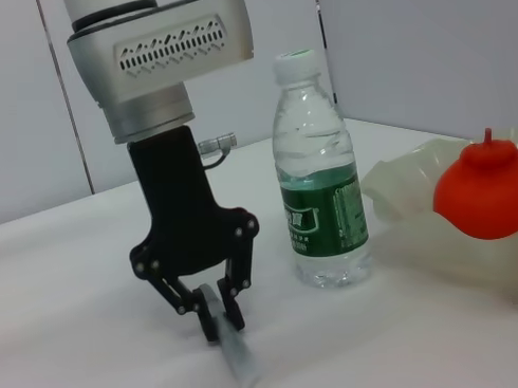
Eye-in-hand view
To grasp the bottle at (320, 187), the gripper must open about 0.060 meters.
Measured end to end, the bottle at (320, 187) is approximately 0.179 meters.
